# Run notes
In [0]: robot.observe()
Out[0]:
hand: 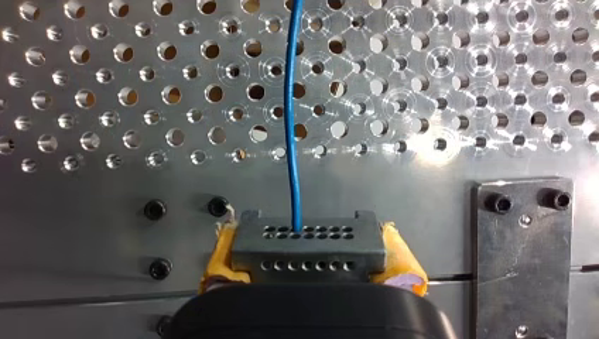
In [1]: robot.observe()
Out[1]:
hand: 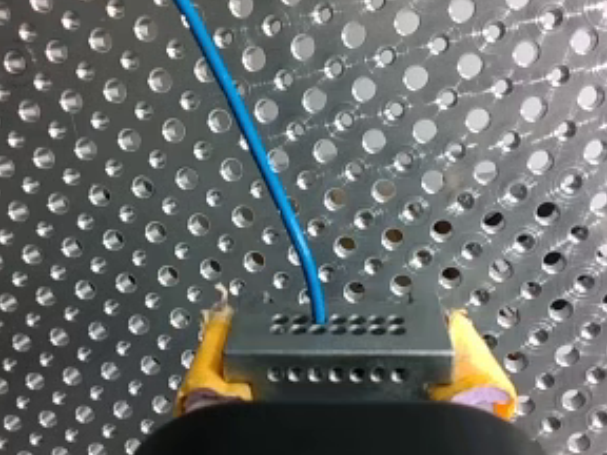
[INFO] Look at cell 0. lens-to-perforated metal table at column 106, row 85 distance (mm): 201
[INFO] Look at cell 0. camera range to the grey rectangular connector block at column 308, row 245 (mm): 111
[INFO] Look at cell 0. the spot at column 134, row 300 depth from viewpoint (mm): 217
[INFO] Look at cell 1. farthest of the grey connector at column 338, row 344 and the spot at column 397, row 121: spot at column 397, row 121
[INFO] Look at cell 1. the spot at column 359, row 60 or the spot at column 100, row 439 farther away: spot at column 100, row 439
